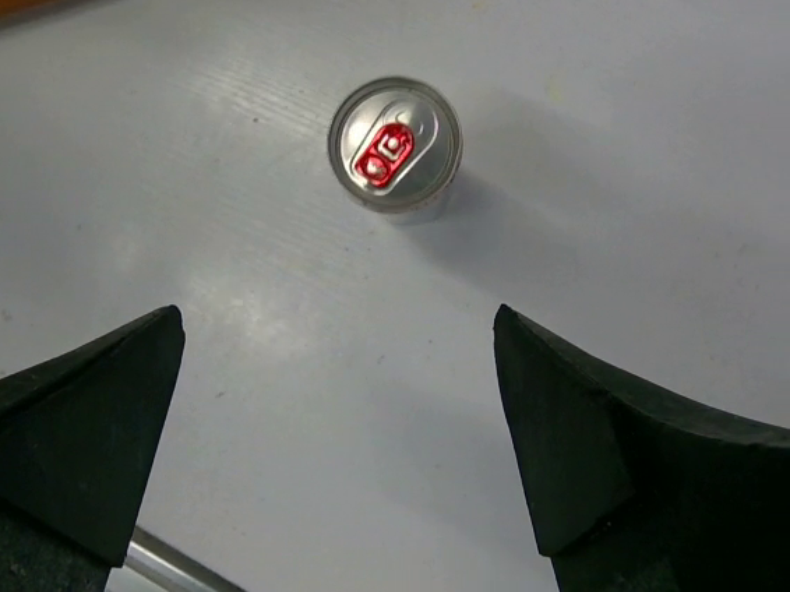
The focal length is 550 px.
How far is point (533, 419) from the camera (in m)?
0.12
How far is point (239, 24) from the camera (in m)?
0.35
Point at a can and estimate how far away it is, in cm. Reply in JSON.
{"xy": [394, 137], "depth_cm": 20.7}
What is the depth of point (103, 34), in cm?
36.6
